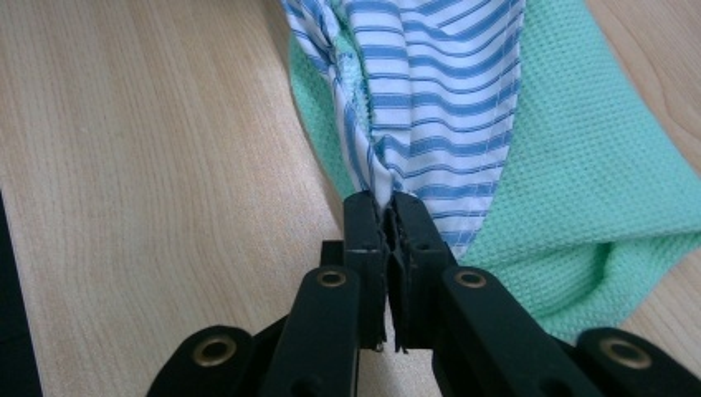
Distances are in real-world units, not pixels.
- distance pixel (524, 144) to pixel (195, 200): 10.5 cm
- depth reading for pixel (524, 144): 10.6 cm
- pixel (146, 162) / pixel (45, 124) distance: 3.6 cm
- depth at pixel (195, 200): 11.9 cm
